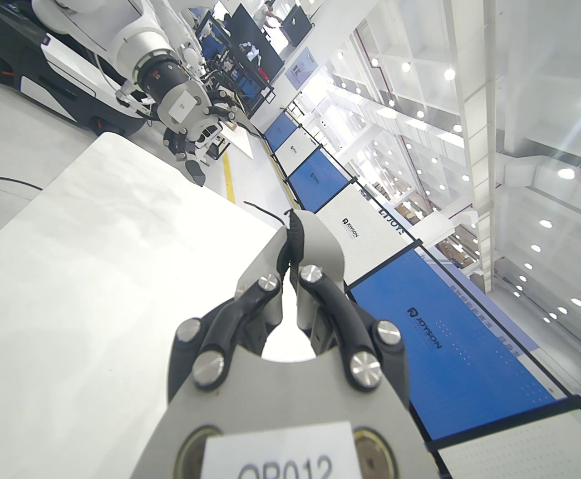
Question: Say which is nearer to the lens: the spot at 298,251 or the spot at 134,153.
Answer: the spot at 298,251

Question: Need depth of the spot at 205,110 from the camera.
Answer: 0.9 ft

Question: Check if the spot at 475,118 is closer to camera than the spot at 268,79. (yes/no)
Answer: yes

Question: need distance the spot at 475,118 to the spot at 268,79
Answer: 10.7 ft

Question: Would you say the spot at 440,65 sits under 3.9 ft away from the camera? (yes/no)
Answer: no

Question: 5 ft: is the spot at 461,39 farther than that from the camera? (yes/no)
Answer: yes

